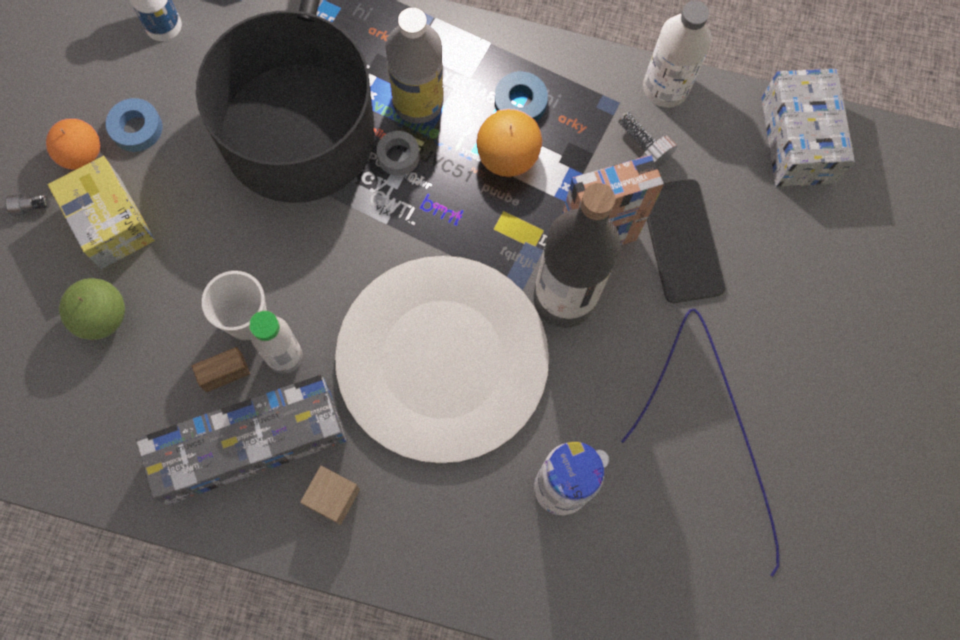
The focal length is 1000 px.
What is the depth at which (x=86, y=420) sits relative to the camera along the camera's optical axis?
1.153 meters

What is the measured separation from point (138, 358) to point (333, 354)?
0.228 meters

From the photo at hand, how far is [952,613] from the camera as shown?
1.116 m

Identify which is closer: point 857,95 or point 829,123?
point 829,123

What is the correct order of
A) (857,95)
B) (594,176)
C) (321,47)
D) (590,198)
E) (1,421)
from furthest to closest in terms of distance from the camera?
(857,95) > (321,47) > (1,421) > (594,176) > (590,198)

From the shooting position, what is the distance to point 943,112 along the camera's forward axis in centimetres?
222.3

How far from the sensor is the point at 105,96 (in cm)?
127.1

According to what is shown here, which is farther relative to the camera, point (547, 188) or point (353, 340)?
point (547, 188)

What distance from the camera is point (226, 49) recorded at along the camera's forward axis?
1.192m

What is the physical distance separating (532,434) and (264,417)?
305mm

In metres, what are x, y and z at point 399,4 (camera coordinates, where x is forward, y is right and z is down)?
(1.320, -0.106, -0.416)

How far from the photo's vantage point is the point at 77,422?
1.153m

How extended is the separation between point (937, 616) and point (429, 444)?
598 mm

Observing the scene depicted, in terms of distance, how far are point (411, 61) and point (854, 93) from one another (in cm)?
143.5

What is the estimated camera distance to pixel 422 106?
4.040 ft

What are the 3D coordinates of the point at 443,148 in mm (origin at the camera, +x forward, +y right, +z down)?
(1262, -46, -216)

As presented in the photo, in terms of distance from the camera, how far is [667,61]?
3.919ft
